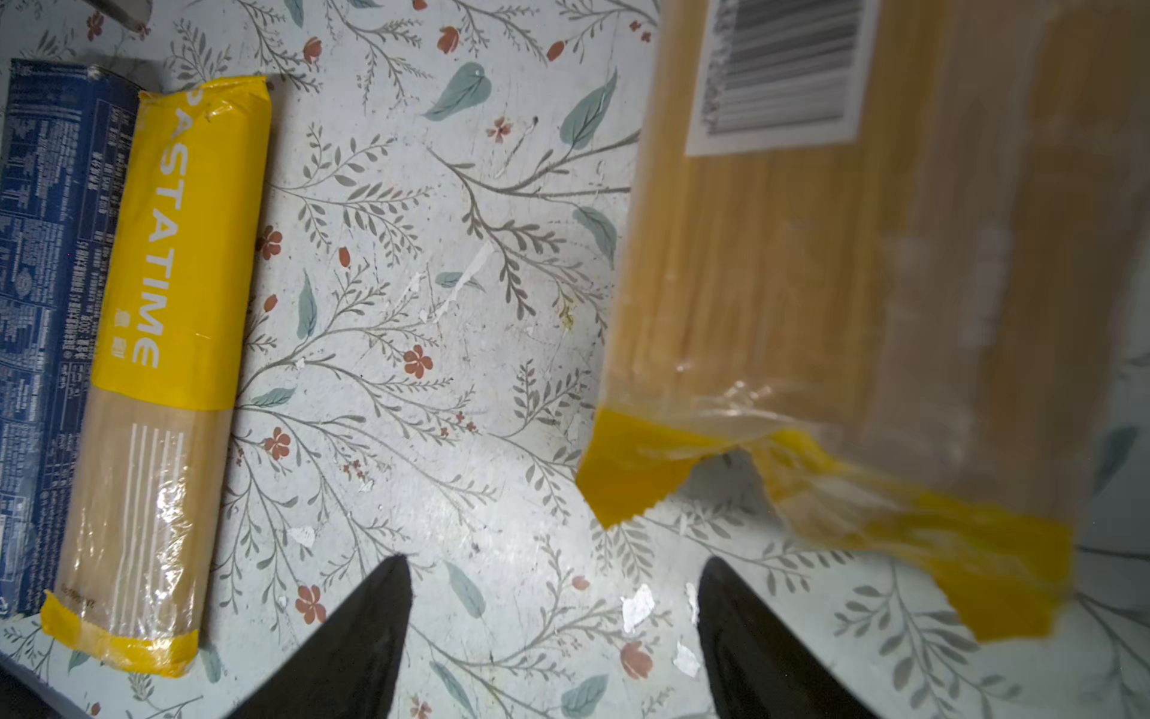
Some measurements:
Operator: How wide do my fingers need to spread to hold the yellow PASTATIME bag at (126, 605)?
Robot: ~6.8 centimetres
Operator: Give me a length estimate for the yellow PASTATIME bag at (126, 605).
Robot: ~26.4 centimetres
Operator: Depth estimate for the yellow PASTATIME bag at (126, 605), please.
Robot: ~19.3 centimetres
